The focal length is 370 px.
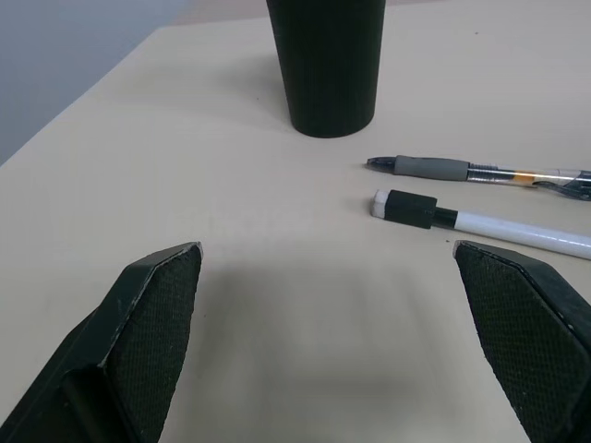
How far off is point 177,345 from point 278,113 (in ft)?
0.708

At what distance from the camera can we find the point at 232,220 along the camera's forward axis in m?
0.192

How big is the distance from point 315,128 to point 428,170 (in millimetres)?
79

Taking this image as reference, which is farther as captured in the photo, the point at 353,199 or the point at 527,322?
the point at 353,199

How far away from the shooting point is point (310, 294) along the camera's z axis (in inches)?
6.03

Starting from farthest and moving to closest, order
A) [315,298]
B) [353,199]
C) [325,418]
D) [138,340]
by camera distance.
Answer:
[353,199] → [315,298] → [325,418] → [138,340]

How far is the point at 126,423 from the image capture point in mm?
61

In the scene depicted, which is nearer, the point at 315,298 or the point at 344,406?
the point at 344,406

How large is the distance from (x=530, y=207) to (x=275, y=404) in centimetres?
15.2

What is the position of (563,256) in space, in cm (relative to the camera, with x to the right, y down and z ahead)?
(11.8, 1.5, 15.9)

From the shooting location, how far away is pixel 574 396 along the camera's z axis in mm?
60

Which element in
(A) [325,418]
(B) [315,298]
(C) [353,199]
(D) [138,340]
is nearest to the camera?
(D) [138,340]

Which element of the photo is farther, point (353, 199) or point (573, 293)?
point (353, 199)

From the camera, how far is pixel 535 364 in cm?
6.8

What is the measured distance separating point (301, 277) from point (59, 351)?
10.8 cm

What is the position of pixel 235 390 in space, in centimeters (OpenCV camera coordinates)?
(-2.0, 5.7, 12.4)

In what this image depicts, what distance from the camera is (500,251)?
8.7cm

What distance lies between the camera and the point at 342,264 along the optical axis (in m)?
0.164

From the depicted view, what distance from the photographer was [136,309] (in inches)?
2.55

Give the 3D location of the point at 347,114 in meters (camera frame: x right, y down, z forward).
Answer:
(0.033, -0.068, 0.232)

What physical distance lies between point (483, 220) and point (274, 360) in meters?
0.113

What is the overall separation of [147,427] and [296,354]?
75 mm

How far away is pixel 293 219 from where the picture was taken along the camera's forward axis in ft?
0.618
